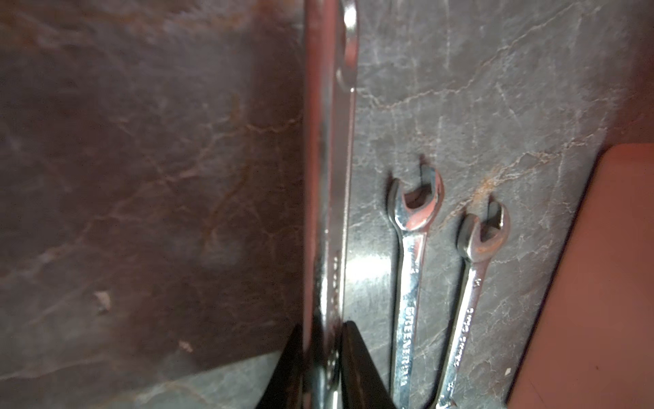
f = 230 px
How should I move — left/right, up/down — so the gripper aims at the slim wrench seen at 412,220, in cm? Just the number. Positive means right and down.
3.6, -3.9
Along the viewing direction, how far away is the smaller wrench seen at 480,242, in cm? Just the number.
11.3
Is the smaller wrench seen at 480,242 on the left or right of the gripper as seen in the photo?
right
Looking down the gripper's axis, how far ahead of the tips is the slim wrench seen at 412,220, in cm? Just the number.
1.9
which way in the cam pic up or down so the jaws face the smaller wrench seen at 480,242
up
